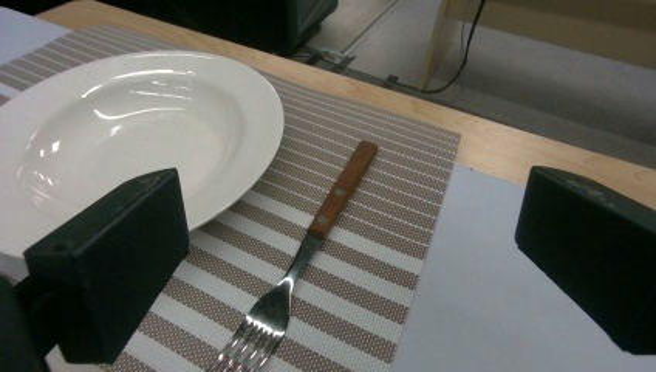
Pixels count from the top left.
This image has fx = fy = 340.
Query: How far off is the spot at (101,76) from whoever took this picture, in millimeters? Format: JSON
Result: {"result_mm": 287}
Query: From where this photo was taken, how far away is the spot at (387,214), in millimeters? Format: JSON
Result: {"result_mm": 245}
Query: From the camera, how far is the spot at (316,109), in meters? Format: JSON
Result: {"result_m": 0.320}
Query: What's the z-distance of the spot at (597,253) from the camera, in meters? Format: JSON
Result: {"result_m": 0.068}
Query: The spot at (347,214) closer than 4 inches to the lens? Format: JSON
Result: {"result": false}
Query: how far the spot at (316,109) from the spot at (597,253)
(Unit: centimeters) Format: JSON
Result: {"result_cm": 27.4}
